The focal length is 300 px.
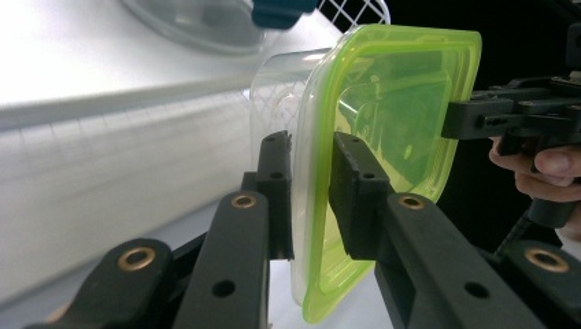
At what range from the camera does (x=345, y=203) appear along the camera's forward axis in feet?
0.295

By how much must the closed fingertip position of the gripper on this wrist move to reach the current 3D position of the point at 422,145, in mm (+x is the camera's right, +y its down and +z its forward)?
(84, -8, 91)

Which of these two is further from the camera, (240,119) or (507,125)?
(240,119)

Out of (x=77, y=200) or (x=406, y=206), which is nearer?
(x=406, y=206)

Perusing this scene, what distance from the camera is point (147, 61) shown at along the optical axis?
433mm

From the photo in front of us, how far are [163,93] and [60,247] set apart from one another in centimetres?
23.0

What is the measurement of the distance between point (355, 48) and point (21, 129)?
0.362 meters

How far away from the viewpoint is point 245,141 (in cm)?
43.9

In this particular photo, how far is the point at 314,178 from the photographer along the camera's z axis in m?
0.102

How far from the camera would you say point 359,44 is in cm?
10.4

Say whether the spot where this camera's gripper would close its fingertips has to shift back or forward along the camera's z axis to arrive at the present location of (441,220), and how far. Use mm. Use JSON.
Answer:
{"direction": "back", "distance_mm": 38}

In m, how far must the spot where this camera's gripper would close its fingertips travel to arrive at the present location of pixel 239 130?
0.352

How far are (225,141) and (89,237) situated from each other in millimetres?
201

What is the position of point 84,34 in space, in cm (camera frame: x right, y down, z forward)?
(-28.1, -17.7, 40.2)

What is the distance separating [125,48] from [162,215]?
0.876ft

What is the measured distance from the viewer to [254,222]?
6.7cm

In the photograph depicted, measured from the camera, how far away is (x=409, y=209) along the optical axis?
74 mm

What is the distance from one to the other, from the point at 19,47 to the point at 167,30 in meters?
0.194

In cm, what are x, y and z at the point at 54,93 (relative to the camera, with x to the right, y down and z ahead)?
(-26.8, -8.0, 33.4)

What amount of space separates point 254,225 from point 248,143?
38.0cm

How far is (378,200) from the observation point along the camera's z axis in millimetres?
83

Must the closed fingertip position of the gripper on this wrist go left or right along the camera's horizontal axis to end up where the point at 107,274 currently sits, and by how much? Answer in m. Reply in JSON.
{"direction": "left", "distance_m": 0.038}

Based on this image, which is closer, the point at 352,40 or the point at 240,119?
the point at 352,40

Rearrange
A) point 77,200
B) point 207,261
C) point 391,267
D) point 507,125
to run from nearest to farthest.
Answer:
1. point 207,261
2. point 391,267
3. point 507,125
4. point 77,200

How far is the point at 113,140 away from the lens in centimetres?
34.3

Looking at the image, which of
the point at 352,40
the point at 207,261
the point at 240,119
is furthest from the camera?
the point at 240,119

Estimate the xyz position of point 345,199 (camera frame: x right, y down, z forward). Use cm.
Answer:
(1.7, 1.0, 9.0)
